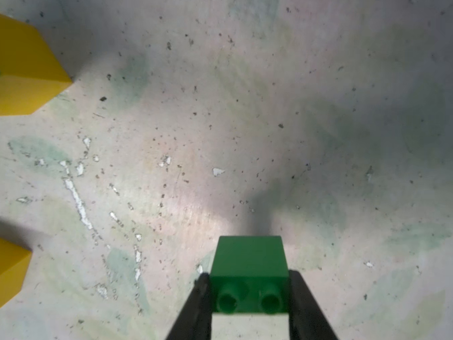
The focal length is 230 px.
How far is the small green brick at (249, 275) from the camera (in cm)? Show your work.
Actual size: about 3.0 cm
Edge pixels: (210, 275), (288, 275)
Apparent size = 288 - 210 = 78 px
Depth = focal length * actual size / apparent size = 230 * 3.0 / 78 = 8.8 cm
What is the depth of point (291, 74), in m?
0.128
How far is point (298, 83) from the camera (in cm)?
12.9
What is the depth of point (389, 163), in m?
0.136
